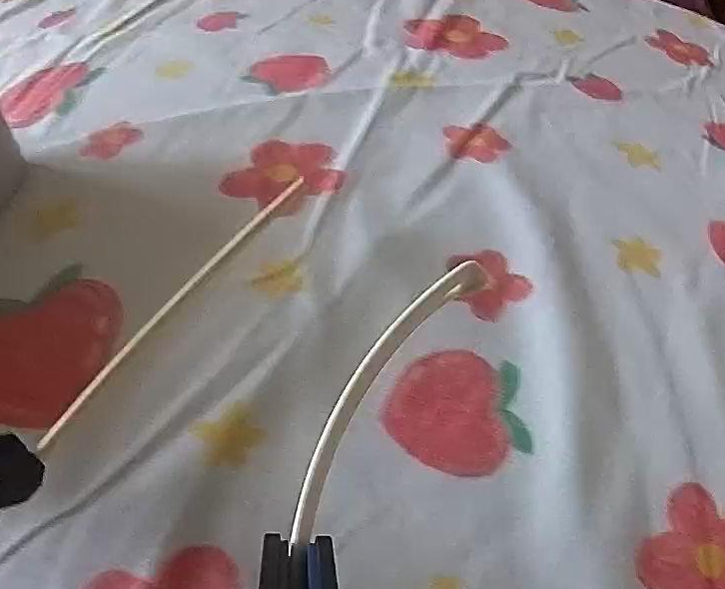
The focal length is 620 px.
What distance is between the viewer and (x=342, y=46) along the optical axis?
37.5 centimetres

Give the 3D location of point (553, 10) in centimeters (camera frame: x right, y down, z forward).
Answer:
(14.9, -22.2, 42.3)

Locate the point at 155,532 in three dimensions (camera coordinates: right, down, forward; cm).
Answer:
(-6.7, 7.6, 18.1)

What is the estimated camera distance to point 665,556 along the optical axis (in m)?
0.175

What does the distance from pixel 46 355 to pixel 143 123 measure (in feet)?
0.520

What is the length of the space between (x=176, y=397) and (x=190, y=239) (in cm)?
8.1

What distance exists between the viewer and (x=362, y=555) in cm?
17.8

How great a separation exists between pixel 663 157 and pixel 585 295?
0.415ft

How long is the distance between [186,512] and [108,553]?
0.030 m

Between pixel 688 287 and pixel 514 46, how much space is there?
209 millimetres

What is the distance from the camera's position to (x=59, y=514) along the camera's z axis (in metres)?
0.184

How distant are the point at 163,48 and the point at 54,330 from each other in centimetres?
24.1

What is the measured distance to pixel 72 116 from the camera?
34.1cm

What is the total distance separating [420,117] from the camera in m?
0.320

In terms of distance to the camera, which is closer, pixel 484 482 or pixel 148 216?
pixel 484 482

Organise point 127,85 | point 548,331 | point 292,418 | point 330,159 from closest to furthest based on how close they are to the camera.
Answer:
point 292,418 → point 548,331 → point 330,159 → point 127,85

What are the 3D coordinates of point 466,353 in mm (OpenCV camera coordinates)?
(39, 21, 226)

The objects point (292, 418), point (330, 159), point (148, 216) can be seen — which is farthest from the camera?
point (330, 159)

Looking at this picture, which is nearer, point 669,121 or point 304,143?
point 304,143

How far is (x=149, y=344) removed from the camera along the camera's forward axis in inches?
9.01

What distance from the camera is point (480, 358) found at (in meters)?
0.224

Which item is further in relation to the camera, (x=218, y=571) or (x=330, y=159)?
(x=330, y=159)

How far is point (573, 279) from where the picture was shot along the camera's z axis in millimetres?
249
